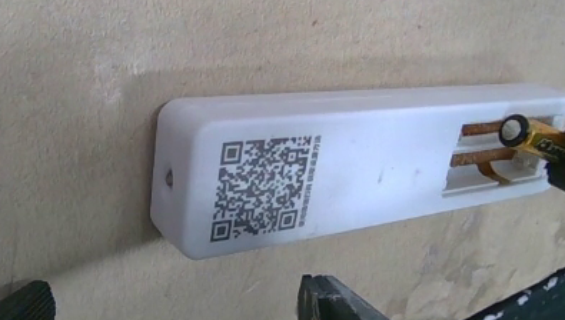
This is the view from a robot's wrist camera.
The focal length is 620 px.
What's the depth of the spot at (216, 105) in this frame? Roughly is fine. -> 14 centimetres
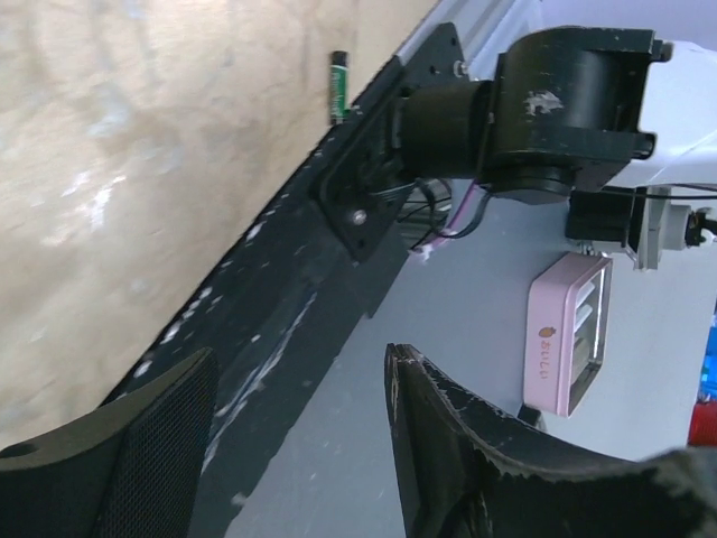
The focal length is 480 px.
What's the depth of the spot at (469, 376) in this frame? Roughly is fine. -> 51 centimetres
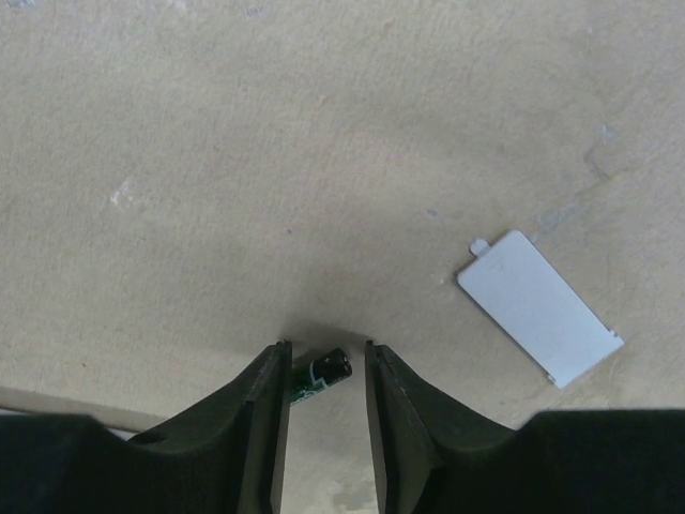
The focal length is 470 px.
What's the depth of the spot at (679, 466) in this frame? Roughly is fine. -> 3 centimetres
